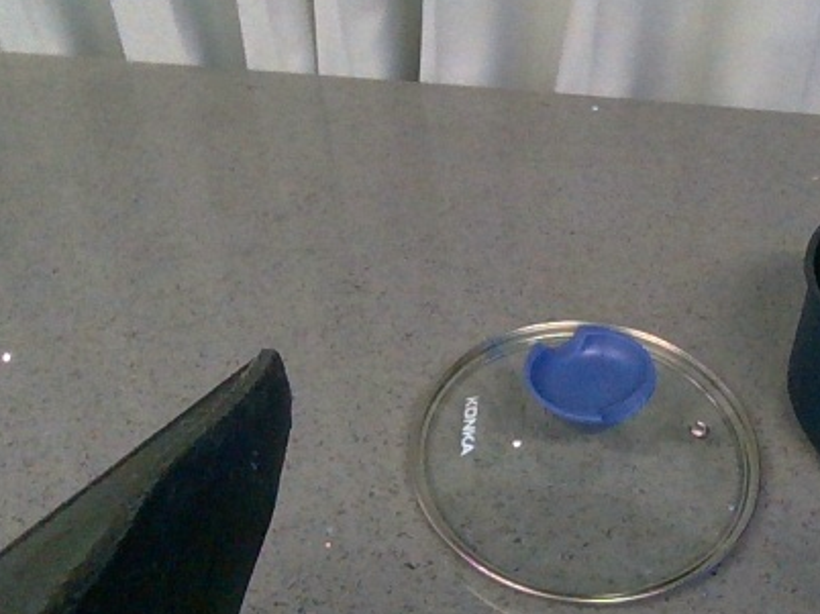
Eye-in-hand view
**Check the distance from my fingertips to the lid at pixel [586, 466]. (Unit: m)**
0.306

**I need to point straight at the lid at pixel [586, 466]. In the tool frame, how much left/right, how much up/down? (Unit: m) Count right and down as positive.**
(0.017, 0.231)

